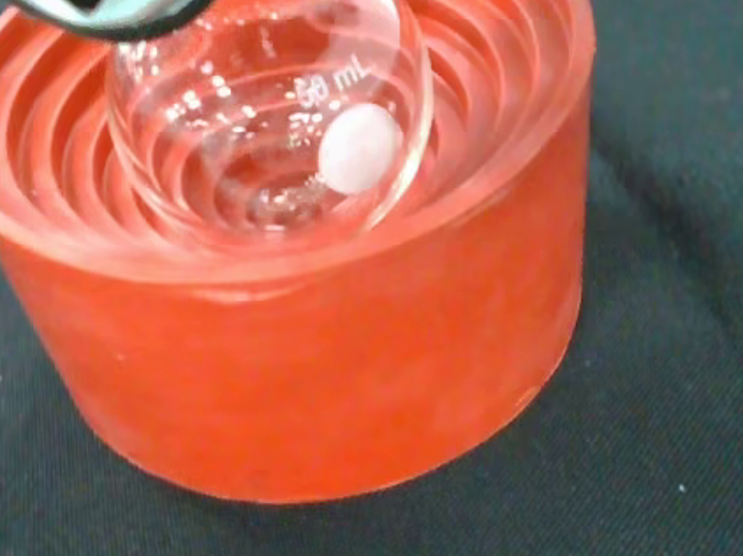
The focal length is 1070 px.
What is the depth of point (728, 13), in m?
0.229
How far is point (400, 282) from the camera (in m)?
0.132
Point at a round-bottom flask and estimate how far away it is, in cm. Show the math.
Position in the image: (273, 122)
Opposite edges: (146, 208), (404, 1)
Size in pixels = sqrt((404 - 146)**2 + (208 - 1)**2) = 331 px
Real size ~ 4.8 cm
Distance from the camera = focal length * real size / size in pixels = 1070 * 4.8 / 331 = 15.5 cm
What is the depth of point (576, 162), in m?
0.148
